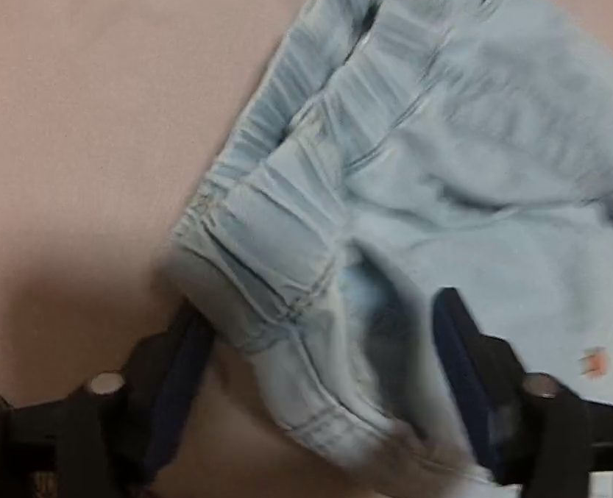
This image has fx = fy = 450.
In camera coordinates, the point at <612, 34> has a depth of 12 inches.
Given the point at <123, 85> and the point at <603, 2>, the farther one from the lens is the point at <603, 2>.
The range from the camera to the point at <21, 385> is 4 inches.
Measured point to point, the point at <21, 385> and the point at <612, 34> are 18 inches apart.
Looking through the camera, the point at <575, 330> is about 7 inches away.
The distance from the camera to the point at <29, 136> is 5 inches.
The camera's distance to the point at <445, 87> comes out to 7 inches.
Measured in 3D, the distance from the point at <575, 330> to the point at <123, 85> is 8 inches.
